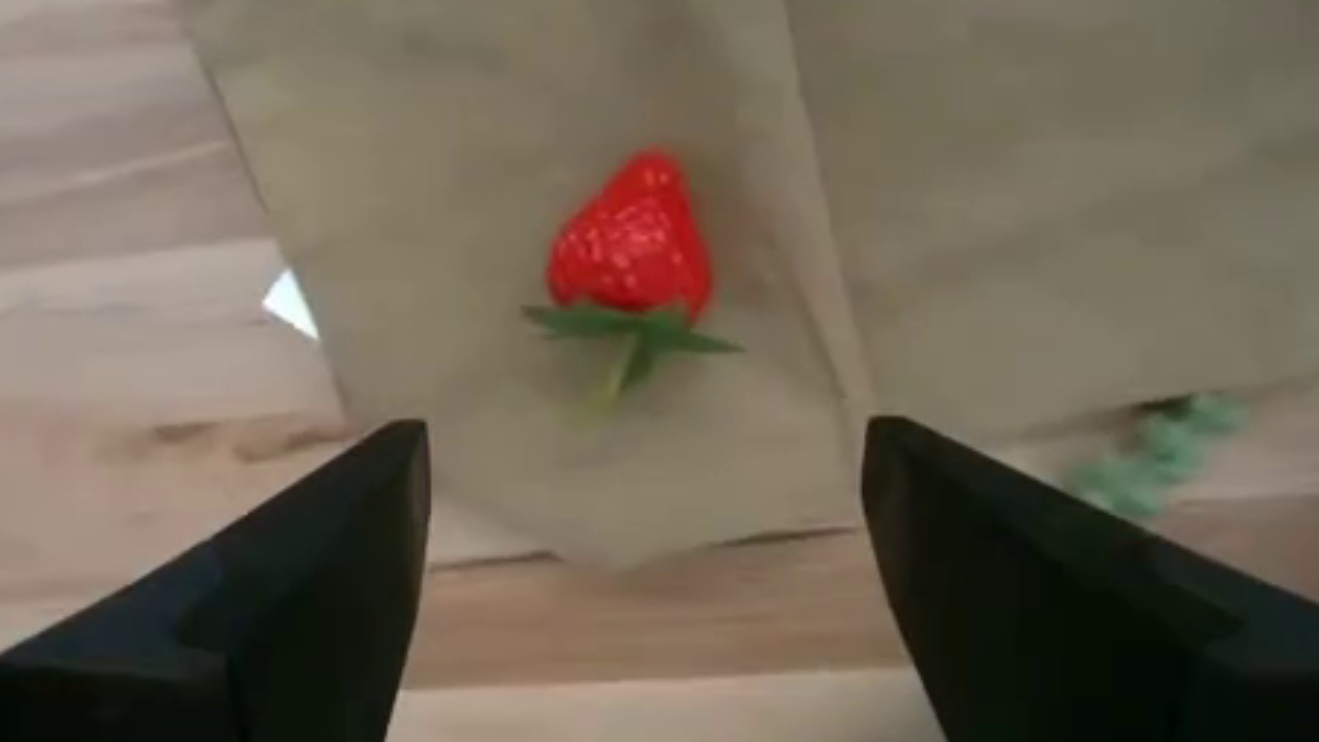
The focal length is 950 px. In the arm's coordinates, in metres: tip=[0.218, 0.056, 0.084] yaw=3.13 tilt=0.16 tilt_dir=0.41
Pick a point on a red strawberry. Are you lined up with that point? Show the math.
Red strawberry: pixel (633, 248)
Where the gripper would land: (685, 225)
Gap right in the picture ≈ -0.010 m
Gap up in the picture ≈ -0.003 m
Picture right, in the arm's axes = (cos(yaw), sin(yaw)) = (cos(3.13), sin(3.13)) = (-1.000, 0.012)
Picture up, in the arm's axes = (-sin(yaw), cos(yaw)) = (-0.012, -1.000)
Move = gap right * picture right + gap up * picture up = -0.010 * (-1.000, 0.012) + (-0.003) * (-0.012, -1.000) = (0.010, 0.003) m
Goal = tip + move = (0.218, 0.056) + (0.010, 0.003) = (0.228, 0.059) m
Length of the move = sqrt(0.010^2 + 0.003^2) = 0.010 m
Lined up (within 0.02 m)? 0.010 < 0.02, so yes
